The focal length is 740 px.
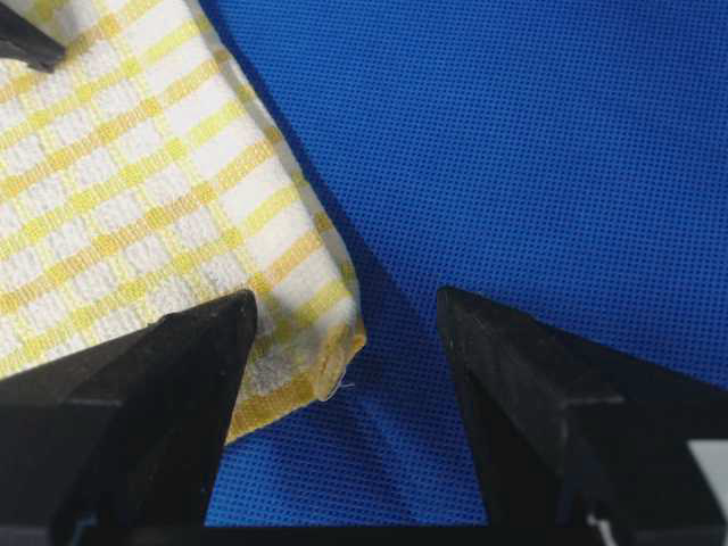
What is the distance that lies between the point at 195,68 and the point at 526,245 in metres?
0.093

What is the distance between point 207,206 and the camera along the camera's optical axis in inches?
6.97

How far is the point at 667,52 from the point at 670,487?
0.139 m

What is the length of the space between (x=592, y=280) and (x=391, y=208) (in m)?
0.050

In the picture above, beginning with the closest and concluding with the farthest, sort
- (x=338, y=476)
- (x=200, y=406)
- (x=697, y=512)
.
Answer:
(x=697, y=512), (x=200, y=406), (x=338, y=476)

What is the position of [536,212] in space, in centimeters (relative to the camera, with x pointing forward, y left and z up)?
(17.5, -4.2, 1.7)

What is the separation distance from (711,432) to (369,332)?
99 millimetres

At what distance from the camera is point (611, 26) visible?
186mm

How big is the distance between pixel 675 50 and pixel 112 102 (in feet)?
0.462

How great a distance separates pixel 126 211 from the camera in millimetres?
178

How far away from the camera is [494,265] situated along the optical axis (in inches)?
6.83

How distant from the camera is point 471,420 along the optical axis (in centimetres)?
13.1

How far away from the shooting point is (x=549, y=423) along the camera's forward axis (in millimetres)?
88

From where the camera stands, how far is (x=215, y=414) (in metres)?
0.130

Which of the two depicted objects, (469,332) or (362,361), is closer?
(469,332)

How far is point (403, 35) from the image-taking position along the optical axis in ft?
0.626

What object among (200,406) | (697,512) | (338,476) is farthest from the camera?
(338,476)

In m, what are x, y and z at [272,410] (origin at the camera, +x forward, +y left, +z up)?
(0.162, 0.019, -0.028)

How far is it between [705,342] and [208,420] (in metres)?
0.110

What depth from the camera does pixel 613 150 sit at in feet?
0.585

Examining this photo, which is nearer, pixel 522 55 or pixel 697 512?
pixel 697 512

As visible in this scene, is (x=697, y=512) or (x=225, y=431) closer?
(x=697, y=512)

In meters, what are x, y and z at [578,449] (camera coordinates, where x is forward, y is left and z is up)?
(0.080, -0.024, -0.018)
